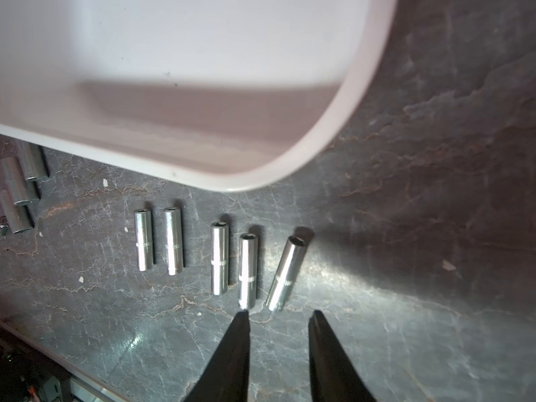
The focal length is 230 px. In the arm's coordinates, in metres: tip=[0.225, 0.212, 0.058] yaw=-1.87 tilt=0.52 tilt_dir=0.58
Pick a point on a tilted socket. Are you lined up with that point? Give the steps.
Tilted socket: pixel (286, 273)
Where the gripper would land: (309, 274)
Offset right in the image ≈ -0.012 m
Offset up in the image ≈ 0.002 m
Image right, in the arm's axes = (cos(yaw), sin(yaw)) = (cos(-1.87), sin(-1.87)) = (-0.295, -0.956)
Image up, in the arm's axes = (-sin(yaw), cos(yaw)) = (0.956, -0.295)
Move = offset right × image right + offset up × image up = -0.012 × (-0.295, -0.956) + 0.002 × (0.956, -0.295) = (0.005, 0.011) m
Goal = tip + move = (0.225, 0.212) + (0.005, 0.011) = (0.230, 0.223) m
Length of the move = √(0.005² + 0.011²) = 0.012 m
Lined up (within 0.02 m)? 0.012 < 0.02, so yes
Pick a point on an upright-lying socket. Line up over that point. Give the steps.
Upright-lying socket: pixel (247, 271)
Where the gripper would land: (309, 274)
Offset right in the image ≈ -0.038 m
Offset up in the image ≈ -0.001 m
Image right, in the arm's axes = (cos(yaw), sin(yaw)) = (cos(-1.87), sin(-1.87)) = (-0.295, -0.956)
Image up, in the arm's axes = (-sin(yaw), cos(yaw)) = (0.956, -0.295)
Move = offset right × image right + offset up × image up = -0.038 × (-0.295, -0.956) + (-0.001) × (0.956, -0.295) = (0.010, 0.037) m
Goal = tip + move = (0.225, 0.212) + (0.010, 0.037) = (0.235, 0.249) m
Length of the move = √(0.010² + 0.037²) = 0.038 m
Already lined up (within 0.02 m)? 0.038 ≥ 0.02, so no
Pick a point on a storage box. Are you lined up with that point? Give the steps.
Storage box: pixel (341, 115)
Where the gripper would land: (309, 274)
Offset right in the image ≈ 0.025 m
Offset up in the image ≈ 0.075 m
Image right, in the arm's axes = (cos(yaw), sin(yaw)) = (cos(-1.87), sin(-1.87)) = (-0.295, -0.956)
Image up, in the arm's axes = (-sin(yaw), cos(yaw)) = (0.956, -0.295)
Move = offset right × image right + offset up × image up = 0.025 × (-0.295, -0.956) + 0.075 × (0.956, -0.295) = (0.064, -0.046) m
Goal = tip + move = (0.225, 0.212) + (0.064, -0.046) = (0.289, 0.166) m
Length of the move = √(0.064² + (-0.046)²) = 0.079 m
Lined up (within 0.02 m)? 0.079 ≥ 0.02, so no
